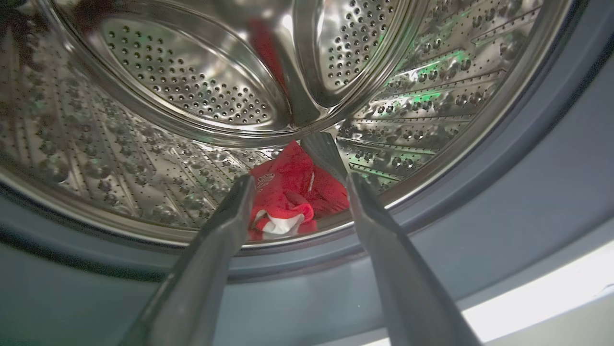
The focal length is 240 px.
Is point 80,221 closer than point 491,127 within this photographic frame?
Yes

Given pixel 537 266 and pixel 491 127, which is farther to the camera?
pixel 491 127

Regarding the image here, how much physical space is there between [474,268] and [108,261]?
232 mm

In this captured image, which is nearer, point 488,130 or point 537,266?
point 537,266

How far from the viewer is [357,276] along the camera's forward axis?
0.19 m

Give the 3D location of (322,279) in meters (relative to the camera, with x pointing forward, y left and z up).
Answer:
(0.193, -0.014, -0.092)

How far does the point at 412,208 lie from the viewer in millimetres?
210

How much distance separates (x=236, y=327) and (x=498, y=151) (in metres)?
0.22

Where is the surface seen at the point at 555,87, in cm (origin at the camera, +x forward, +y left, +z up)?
(13.9, -15.6, 5.0)

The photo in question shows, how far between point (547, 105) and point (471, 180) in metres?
0.07

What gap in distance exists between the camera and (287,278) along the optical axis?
0.19 meters

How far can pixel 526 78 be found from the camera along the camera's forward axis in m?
0.16

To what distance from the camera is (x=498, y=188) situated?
0.16 meters

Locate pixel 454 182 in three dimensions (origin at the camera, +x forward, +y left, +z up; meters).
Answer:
(0.193, -0.123, -0.013)

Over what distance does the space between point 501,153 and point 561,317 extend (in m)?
0.14

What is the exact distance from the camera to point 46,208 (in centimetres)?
12.6

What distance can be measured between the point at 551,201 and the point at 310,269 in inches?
6.67

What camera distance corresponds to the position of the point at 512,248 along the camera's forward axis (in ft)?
0.46

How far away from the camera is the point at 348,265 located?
0.20 metres

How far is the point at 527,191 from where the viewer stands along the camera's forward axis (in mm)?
144

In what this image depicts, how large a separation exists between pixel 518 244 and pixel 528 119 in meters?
0.08
